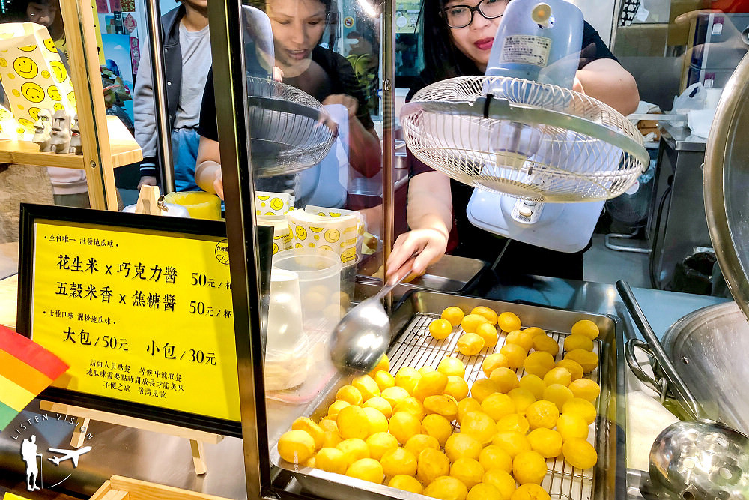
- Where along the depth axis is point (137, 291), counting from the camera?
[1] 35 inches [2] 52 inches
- 1
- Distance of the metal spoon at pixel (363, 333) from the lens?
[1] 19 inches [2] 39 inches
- 2
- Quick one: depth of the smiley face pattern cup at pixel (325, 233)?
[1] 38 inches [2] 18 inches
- 1
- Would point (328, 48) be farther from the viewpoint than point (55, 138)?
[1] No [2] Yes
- 1
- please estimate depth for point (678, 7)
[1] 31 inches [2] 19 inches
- 1
